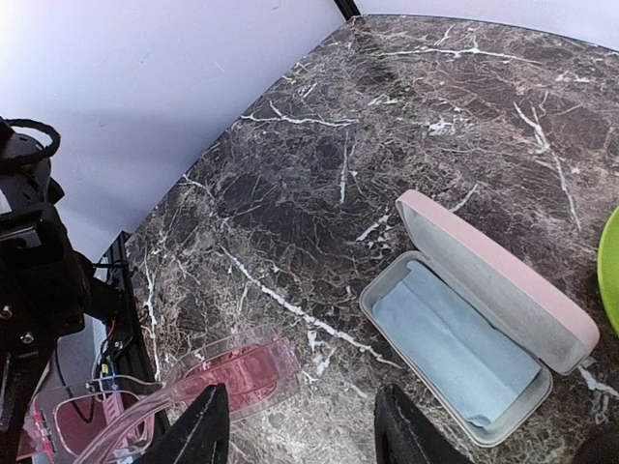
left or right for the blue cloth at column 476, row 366 Right
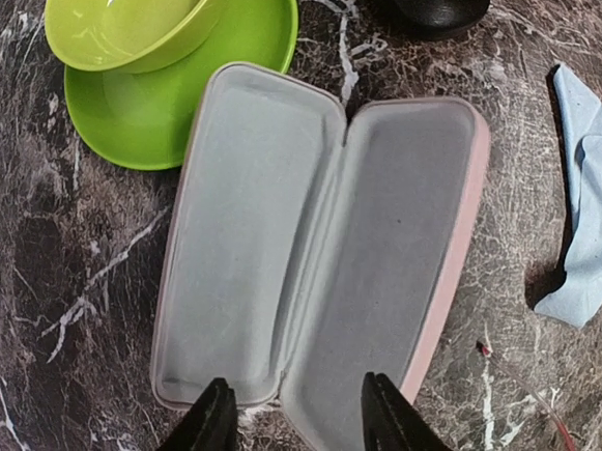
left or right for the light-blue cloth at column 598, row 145 Right
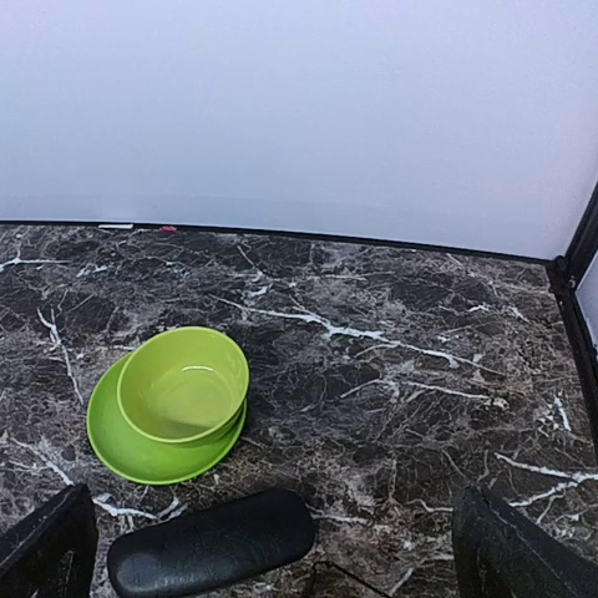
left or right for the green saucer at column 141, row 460 Left
